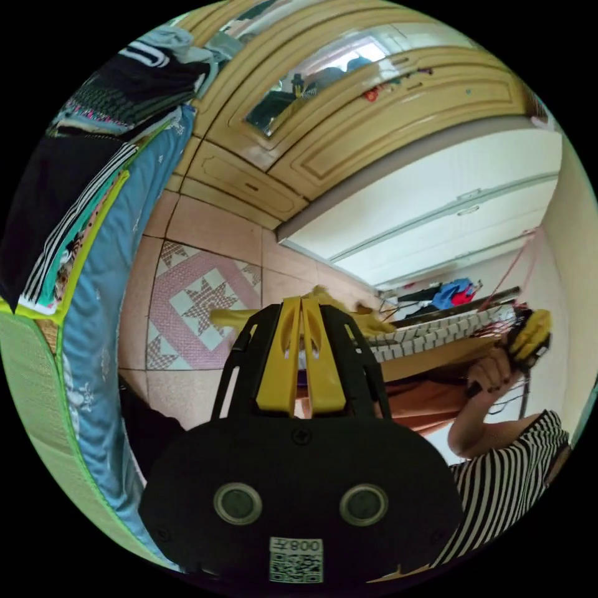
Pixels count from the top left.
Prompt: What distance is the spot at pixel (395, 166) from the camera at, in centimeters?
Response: 57.0 centimeters

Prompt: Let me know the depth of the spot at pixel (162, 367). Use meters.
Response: 0.509 meters

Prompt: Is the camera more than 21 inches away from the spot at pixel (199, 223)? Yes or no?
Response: yes

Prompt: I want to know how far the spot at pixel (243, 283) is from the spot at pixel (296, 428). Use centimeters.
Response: 89.6 centimeters

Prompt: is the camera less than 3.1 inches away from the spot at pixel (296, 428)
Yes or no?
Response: yes

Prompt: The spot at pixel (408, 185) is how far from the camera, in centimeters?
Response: 65.6 centimeters

